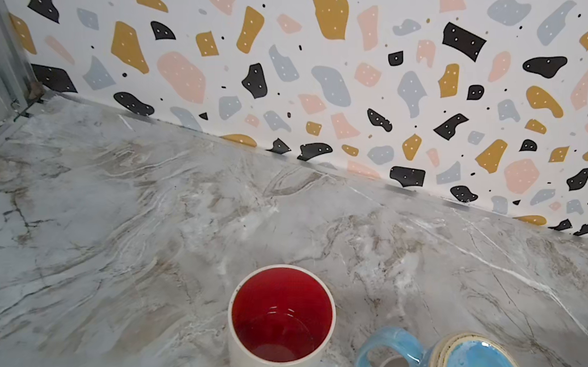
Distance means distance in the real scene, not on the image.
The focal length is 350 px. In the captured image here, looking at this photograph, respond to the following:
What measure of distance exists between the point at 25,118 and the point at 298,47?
0.329 m

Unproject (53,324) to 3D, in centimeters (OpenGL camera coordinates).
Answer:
(-20.1, -11.6, -33.5)

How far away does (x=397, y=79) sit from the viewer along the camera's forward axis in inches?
18.22

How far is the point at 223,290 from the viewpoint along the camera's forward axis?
373 mm

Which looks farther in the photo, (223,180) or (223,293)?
(223,180)

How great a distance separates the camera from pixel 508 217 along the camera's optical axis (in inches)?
21.37

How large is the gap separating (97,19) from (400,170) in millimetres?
413

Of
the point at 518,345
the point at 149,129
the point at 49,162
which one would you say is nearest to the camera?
the point at 518,345

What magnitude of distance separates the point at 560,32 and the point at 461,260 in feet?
0.916

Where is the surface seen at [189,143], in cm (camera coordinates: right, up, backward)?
(-13.1, 4.4, -51.9)

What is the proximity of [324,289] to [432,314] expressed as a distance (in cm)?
17.1

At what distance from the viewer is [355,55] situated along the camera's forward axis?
458 mm

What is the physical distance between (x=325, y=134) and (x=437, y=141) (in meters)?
0.164

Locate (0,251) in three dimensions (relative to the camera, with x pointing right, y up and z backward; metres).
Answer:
(-0.262, -0.063, -0.379)

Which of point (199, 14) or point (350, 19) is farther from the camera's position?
point (199, 14)

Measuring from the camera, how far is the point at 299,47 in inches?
18.34

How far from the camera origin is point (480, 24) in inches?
15.97

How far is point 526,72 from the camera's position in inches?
16.63

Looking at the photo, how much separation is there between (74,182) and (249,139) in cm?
21.4

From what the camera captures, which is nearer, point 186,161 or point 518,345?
point 518,345

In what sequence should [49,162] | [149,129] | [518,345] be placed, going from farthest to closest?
[149,129], [49,162], [518,345]

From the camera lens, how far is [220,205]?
0.451 metres

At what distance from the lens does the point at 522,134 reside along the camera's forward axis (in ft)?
1.540
